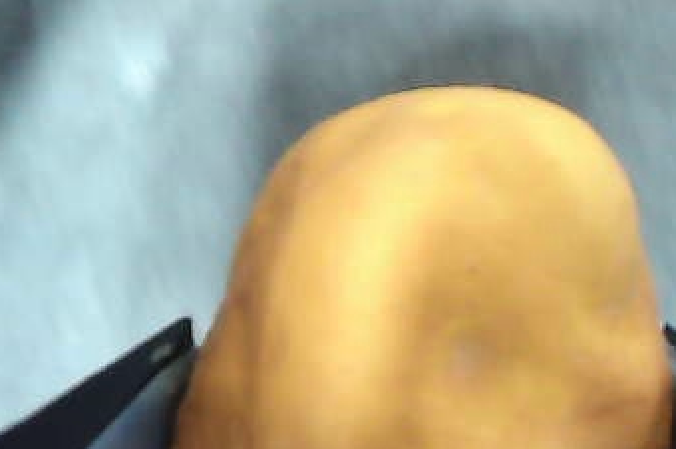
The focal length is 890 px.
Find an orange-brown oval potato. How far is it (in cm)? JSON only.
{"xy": [430, 388], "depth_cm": 8.9}
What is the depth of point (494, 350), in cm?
9.2
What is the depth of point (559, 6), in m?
0.15
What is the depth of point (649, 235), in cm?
15.2
